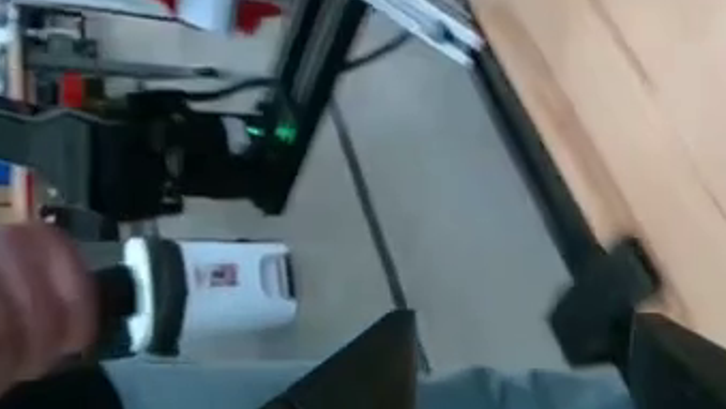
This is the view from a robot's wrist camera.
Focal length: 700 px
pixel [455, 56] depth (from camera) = 0.35 meters
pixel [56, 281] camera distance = 0.33 meters
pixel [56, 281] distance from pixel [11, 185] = 3.14 meters
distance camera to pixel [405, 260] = 2.10 meters
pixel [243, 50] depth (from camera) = 3.39 meters
